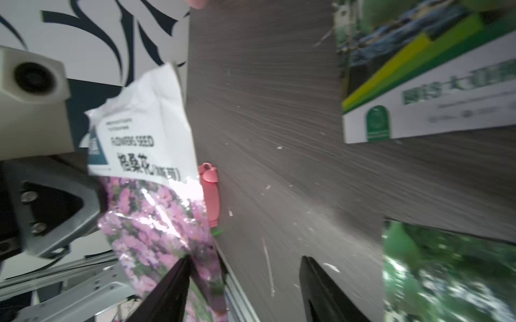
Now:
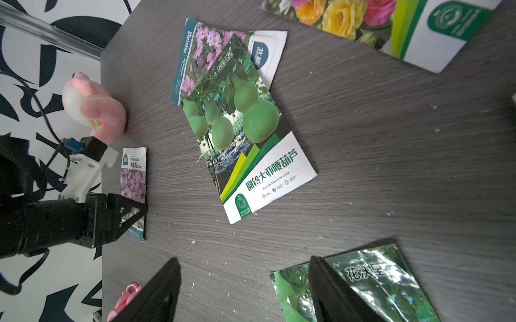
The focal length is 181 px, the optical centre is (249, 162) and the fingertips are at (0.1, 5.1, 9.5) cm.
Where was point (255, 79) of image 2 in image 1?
out of view
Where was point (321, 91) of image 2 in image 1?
out of view
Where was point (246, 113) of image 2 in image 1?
out of view
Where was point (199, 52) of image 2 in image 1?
out of view
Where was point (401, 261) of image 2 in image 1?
out of view
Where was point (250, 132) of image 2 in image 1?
out of view
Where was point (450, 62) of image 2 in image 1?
out of view
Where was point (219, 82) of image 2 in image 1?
out of view
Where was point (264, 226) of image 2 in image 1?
[406, 162]
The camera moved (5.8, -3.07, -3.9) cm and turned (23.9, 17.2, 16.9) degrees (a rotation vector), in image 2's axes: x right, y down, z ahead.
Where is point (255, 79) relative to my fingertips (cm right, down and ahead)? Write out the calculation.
Same point in image 1: out of view, so can't triangulate
Estimated depth ≈ 19.3 cm
Right of the camera ≈ 0.7 cm
Down from the camera ≈ -8.3 cm
Offset = (right, down, depth) - fingertips = (0.7, -8.3, 19.3) - (0.1, 5.1, 9.5) = (0.6, -13.4, 9.8) cm
Would the fingertips close on that exact spot? no
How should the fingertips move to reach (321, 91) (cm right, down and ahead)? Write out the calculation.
Same point in image 1: out of view, so can't triangulate
Estimated depth ≈ 15.9 cm
Right of the camera ≈ 6.3 cm
Down from the camera ≈ -5.8 cm
Offset = (right, down, depth) - fingertips = (6.3, -5.8, 15.9) - (0.1, 5.1, 9.5) = (6.2, -10.9, 6.4) cm
Would the fingertips close on that exact spot? no
